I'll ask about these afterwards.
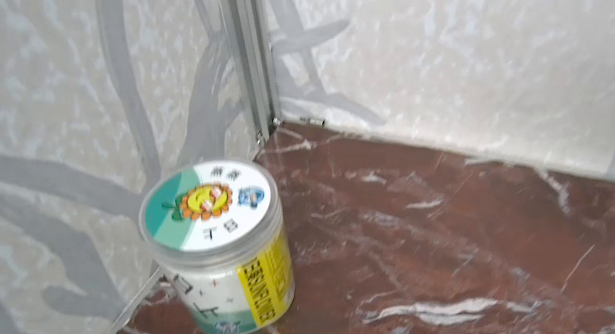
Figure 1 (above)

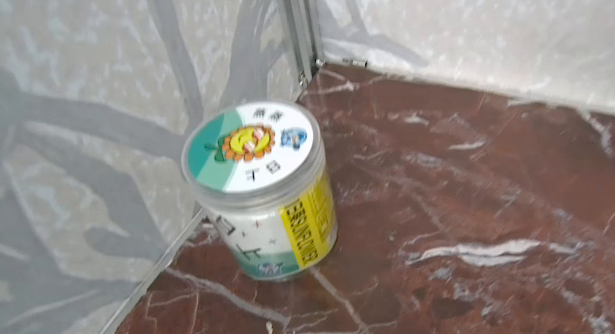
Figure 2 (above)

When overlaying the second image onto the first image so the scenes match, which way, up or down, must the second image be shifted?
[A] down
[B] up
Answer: [A] down
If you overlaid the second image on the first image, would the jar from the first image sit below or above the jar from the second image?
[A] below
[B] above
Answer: [A] below
